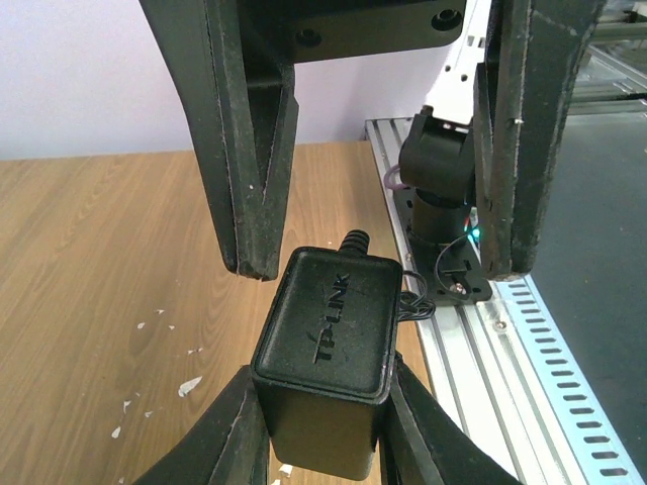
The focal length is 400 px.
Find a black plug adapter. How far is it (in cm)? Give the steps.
Position in the image: (321, 363)
Opposite edges: (262, 333), (392, 363)
Size in pixels = √((392 − 262)² + (363 − 333)²) = 133 px
Real size ≈ 2.5 cm
Depth = focal length × real size / size in pixels = 400 × 2.5 / 133 = 7.5 cm
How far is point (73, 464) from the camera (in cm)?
30.0
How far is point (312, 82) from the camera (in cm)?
63.9
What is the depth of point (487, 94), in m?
0.093
